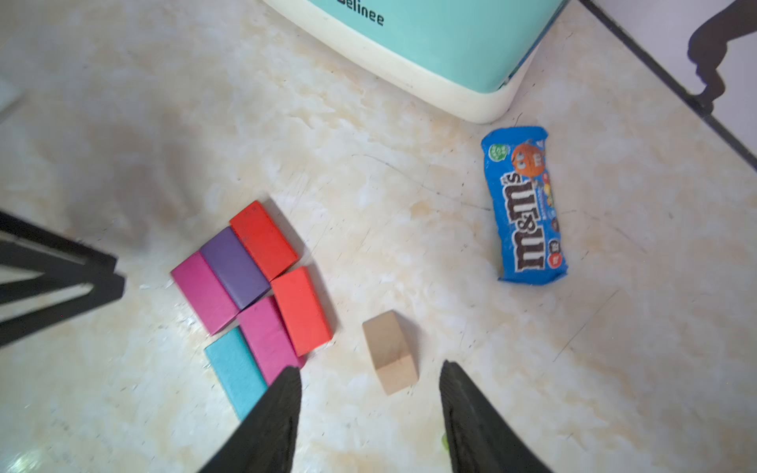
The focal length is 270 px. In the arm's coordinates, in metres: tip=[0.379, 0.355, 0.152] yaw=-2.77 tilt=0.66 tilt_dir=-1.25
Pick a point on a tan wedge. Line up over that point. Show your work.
Tan wedge: pixel (391, 352)
Spot straight below the gripper: (364, 324)
Gap right in the picture ≈ 0.021 m
Gap up in the picture ≈ -0.017 m
Picture right, in the arm's axes = (cos(yaw), sin(yaw)) = (cos(-2.77), sin(-2.77)) = (-0.932, -0.363)
Picture up, in the arm's axes = (-sin(yaw), cos(yaw)) = (0.363, -0.932)
Move = gap right × picture right + gap up × picture up = 0.021 × (-0.932, -0.363) + (-0.017) × (0.363, -0.932) = (-0.026, 0.008) m
Goal = tip + move = (0.379, 0.355) + (-0.026, 0.008) = (0.353, 0.363) m
Distance to move = √((-0.026)² + 0.008²) = 0.027 m
Already lined up (within 0.02 m)? 0.027 ≥ 0.02, so no
